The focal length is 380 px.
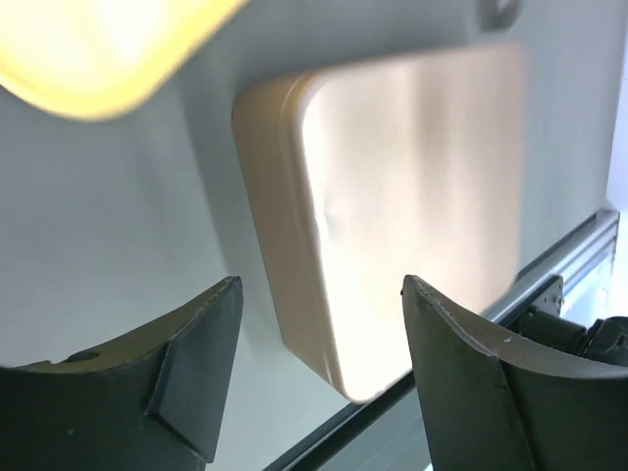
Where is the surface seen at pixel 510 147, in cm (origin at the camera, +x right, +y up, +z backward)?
(12.9, 5.9, -25.6)

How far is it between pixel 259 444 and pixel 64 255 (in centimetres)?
18.8

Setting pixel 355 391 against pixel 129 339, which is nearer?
pixel 129 339

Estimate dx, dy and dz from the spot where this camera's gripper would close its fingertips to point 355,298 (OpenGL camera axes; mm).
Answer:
(18, -14, -51)

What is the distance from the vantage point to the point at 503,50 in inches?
9.02

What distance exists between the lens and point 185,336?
0.299 ft

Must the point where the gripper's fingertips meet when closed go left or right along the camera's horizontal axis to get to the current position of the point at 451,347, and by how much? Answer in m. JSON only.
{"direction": "right", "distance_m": 0.031}

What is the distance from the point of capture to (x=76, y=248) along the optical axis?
17.4 cm

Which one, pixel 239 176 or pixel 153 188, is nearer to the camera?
pixel 153 188

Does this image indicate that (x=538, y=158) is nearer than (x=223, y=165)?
No

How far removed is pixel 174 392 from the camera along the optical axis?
0.085 m

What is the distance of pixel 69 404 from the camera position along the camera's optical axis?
5.2 centimetres

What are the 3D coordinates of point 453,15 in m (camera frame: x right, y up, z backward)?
(0.102, 0.167, -0.286)

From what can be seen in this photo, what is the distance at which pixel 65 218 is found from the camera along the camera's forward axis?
169 mm

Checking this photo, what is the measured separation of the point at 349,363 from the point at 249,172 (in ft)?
0.386

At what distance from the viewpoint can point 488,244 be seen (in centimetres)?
26.7

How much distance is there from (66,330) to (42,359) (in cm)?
1.6

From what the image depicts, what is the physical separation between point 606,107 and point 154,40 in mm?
562

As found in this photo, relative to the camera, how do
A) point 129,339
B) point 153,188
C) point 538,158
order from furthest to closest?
point 538,158
point 153,188
point 129,339

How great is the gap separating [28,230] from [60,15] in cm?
8.9

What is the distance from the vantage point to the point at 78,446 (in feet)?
0.189

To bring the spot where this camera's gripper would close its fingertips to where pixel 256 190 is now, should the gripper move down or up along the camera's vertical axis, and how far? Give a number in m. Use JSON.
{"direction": "up", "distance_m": 0.044}

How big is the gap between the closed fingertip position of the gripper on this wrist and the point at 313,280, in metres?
0.047

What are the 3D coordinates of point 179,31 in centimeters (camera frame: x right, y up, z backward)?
(-6.5, 9.5, -17.6)

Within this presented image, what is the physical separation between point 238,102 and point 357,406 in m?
0.273

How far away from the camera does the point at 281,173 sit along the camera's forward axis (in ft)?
0.595

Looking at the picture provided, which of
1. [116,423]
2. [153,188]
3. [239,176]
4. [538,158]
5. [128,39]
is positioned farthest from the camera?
[538,158]
